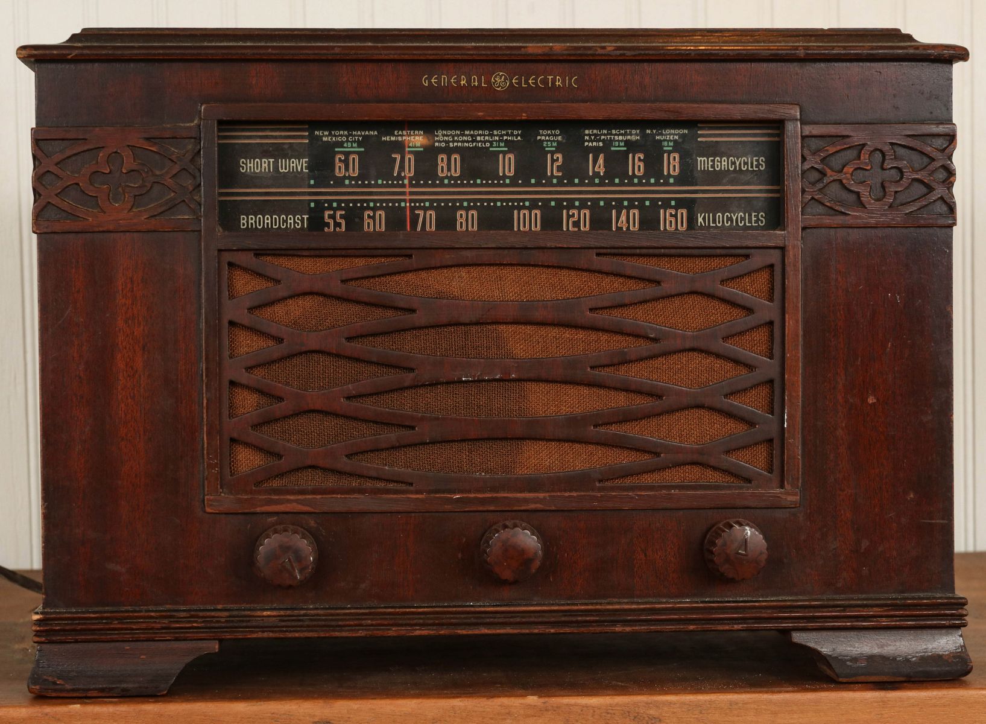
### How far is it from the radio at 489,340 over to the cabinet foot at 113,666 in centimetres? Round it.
23 centimeters

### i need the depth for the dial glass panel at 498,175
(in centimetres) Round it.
68 centimeters

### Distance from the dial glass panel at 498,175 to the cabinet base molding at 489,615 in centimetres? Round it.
21 centimeters

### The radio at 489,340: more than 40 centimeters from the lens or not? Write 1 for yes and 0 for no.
1

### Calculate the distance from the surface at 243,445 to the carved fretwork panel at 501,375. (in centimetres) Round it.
13 centimeters

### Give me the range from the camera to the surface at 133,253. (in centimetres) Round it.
67 centimeters

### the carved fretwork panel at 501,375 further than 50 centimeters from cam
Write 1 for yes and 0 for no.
1

